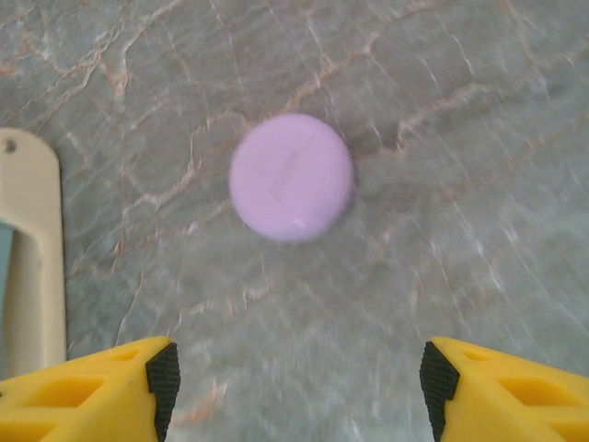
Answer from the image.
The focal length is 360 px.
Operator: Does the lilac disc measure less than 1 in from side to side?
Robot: No
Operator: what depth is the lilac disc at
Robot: 5.4 in
